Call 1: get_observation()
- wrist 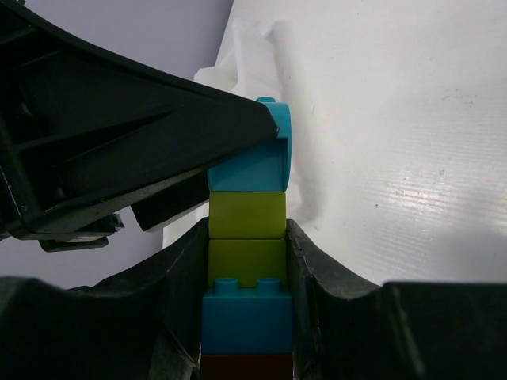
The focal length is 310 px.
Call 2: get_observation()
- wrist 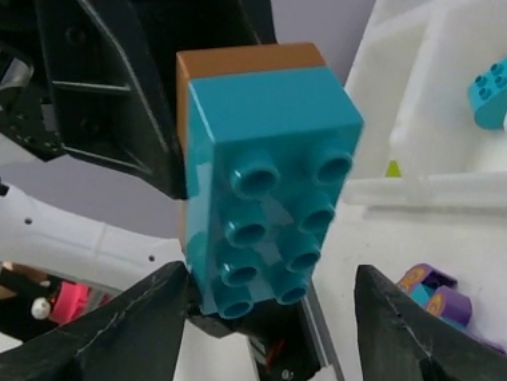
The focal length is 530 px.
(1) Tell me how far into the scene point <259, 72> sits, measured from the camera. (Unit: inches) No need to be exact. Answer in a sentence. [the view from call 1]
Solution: That's 17 inches.
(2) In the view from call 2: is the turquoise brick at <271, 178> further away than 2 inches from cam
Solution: yes
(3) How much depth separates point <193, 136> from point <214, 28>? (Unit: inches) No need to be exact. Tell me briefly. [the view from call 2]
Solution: Approximately 3 inches.
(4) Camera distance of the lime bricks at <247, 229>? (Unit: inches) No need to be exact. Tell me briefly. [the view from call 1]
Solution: Roughly 5 inches from the viewpoint.
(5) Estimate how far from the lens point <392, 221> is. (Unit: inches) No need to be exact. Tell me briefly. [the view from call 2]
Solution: Maybe 21 inches.
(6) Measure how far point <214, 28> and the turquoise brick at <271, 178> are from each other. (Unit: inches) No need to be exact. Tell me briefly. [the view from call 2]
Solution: About 4 inches.
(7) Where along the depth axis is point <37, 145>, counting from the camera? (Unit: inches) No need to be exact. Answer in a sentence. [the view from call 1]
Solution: The camera is 3 inches from point <37, 145>.
